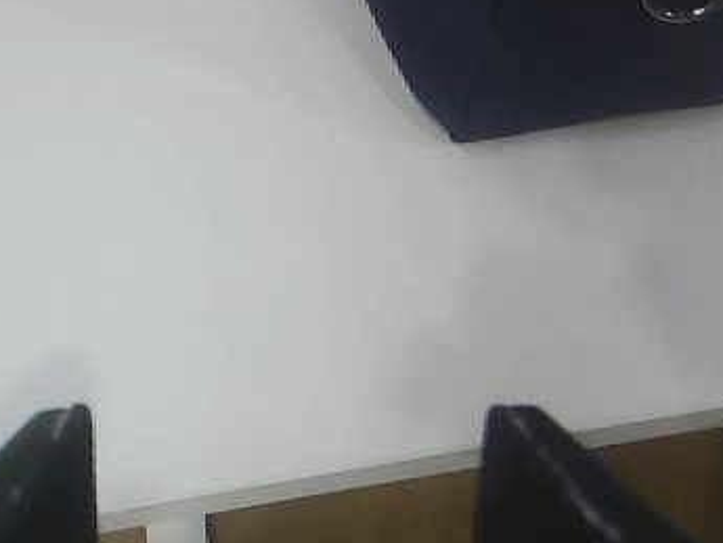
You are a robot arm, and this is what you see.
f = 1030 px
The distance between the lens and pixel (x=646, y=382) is 0.415 metres.
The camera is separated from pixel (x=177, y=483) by 0.379 metres.
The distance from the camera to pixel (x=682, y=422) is 0.413 metres.
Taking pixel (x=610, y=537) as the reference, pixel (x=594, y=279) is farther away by 0.348 metres.
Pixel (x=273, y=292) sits 0.426 metres from the camera.
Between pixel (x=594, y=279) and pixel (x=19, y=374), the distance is 0.236 metres.
